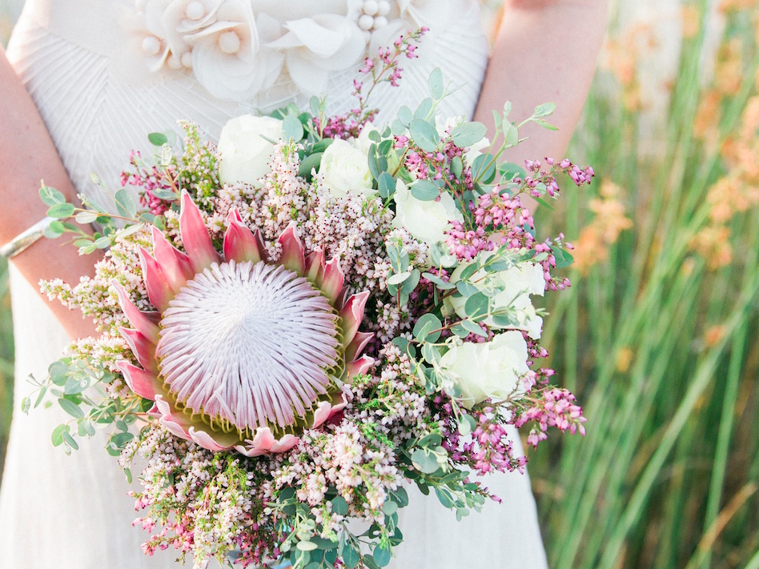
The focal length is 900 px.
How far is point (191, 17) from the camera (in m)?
0.575
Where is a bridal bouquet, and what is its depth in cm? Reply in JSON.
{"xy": [315, 326], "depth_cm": 47.6}
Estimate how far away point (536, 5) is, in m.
0.653
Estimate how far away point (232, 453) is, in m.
0.483
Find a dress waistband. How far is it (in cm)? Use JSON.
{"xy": [242, 23], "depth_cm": 57.3}
